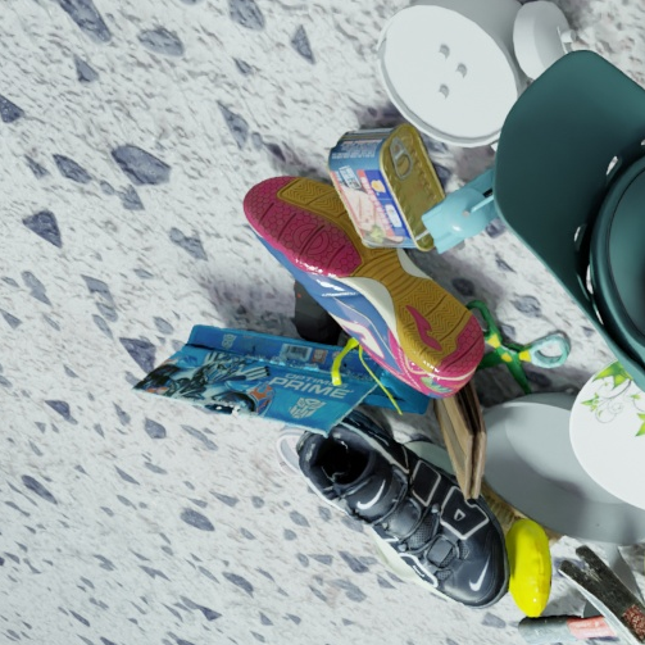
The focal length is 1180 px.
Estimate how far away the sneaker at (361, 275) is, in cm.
99.7
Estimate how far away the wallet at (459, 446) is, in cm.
106.7
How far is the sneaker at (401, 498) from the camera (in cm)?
108.4
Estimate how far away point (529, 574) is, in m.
1.113
